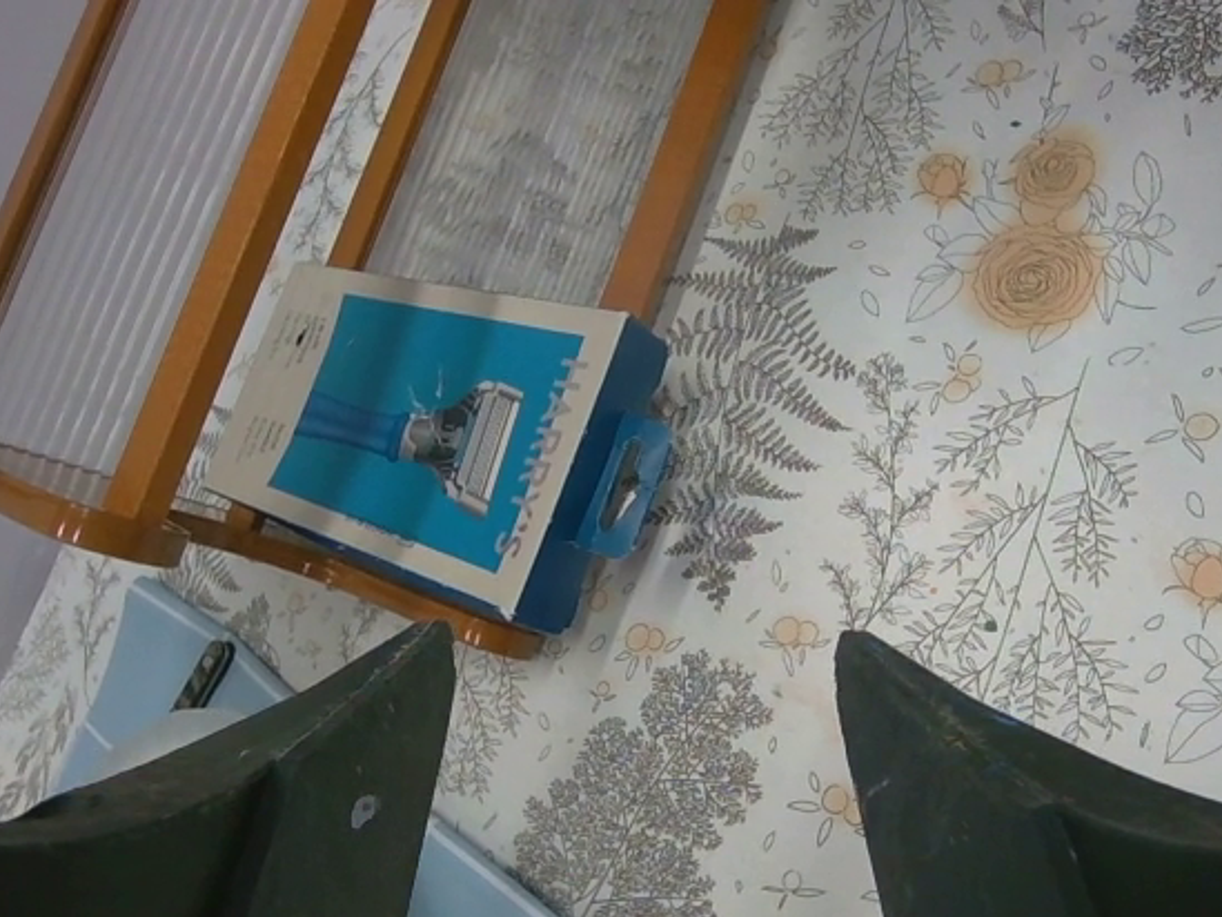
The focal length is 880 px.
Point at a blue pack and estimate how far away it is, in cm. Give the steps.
Location: (461, 439)
Edges: (394, 577), (504, 298)
Size in pixels = √((504 − 394)² + (577 − 298)²) = 300 px
Real size ≈ 11.4 cm
Depth = focal length × real size / size in pixels = 880 × 11.4 / 300 = 33.4 cm
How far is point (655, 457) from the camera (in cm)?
30.3
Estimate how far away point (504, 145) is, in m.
0.426
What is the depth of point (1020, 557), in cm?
29.0
